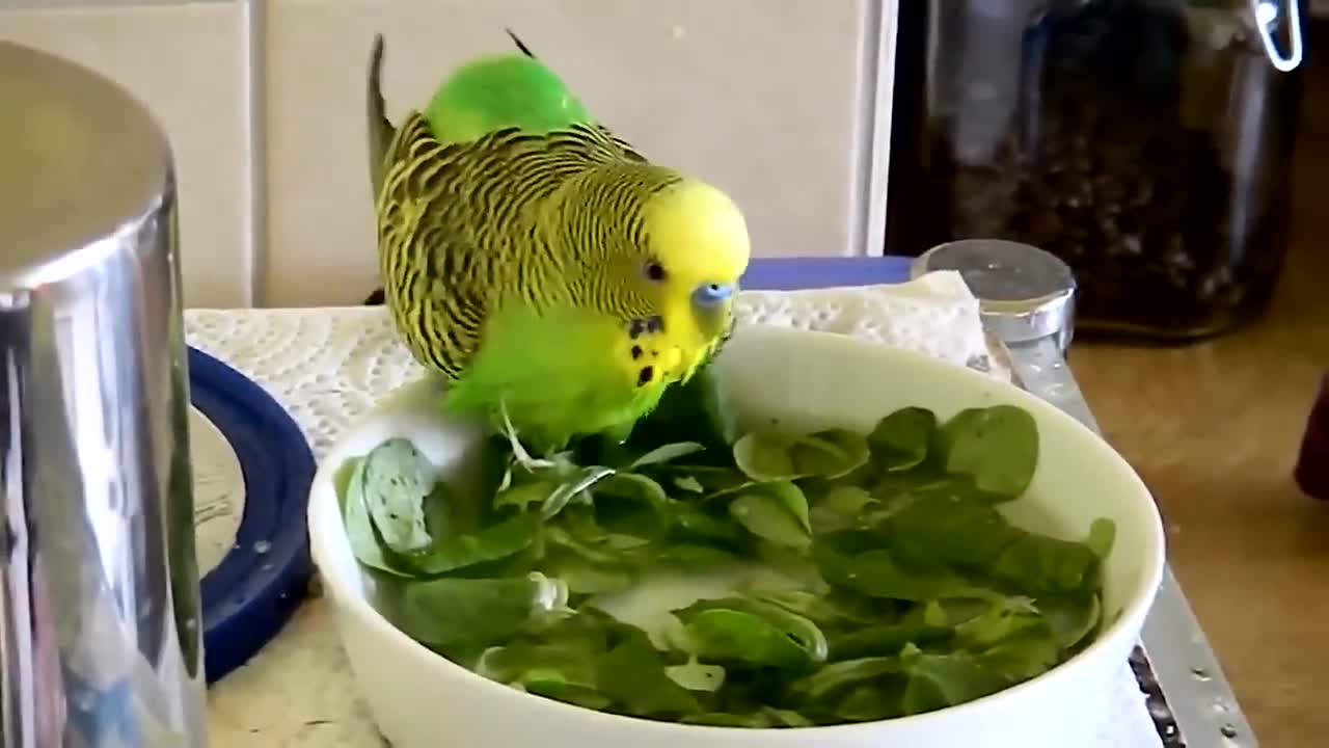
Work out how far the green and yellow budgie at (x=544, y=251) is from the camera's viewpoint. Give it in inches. about 22.9 in
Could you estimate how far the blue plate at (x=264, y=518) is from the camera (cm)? about 61.5 cm
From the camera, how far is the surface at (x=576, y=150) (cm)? about 60.2 cm
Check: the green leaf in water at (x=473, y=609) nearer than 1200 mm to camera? yes
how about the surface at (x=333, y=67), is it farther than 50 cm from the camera yes
